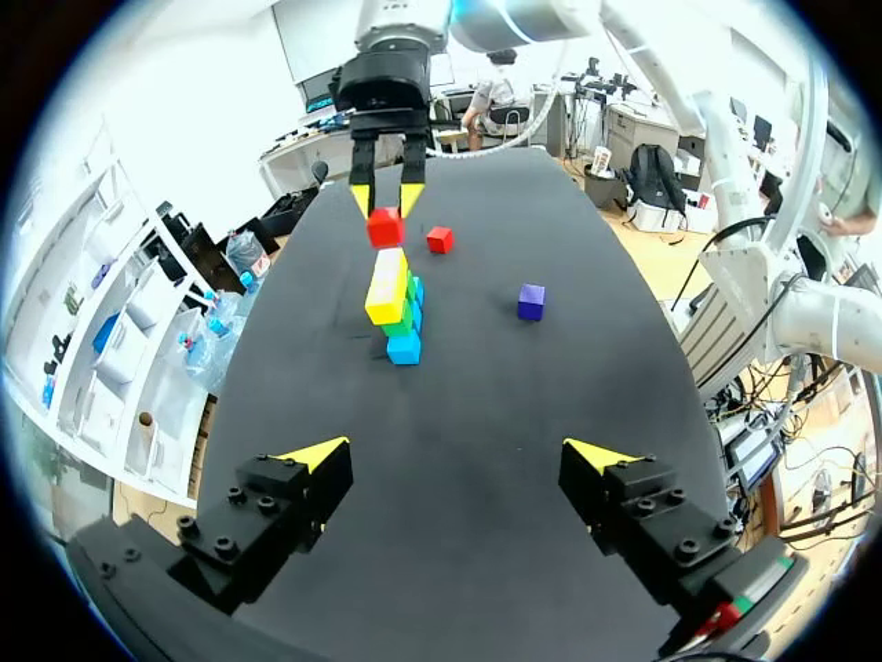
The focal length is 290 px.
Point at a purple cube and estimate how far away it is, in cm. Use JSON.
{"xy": [531, 302], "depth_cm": 33.0}
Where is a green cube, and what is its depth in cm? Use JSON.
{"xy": [393, 330], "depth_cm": 31.5}
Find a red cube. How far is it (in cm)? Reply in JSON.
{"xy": [383, 224], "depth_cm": 25.4}
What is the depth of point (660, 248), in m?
1.451
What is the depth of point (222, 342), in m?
0.946
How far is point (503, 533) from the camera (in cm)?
21.9
